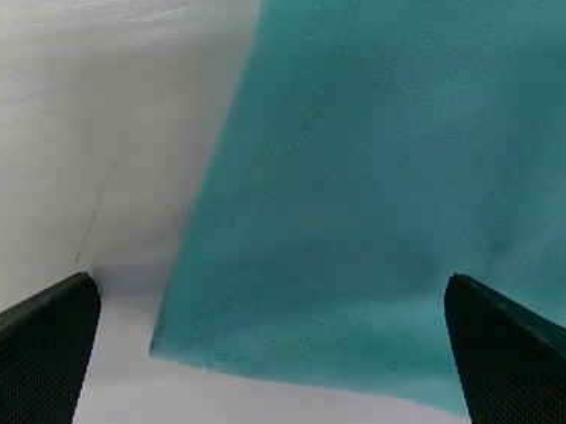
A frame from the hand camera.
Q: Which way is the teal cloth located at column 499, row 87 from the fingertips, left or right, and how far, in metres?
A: 0.050 m to the right, roughly.
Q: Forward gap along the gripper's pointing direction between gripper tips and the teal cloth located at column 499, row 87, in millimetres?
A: About 20 mm along the axis.
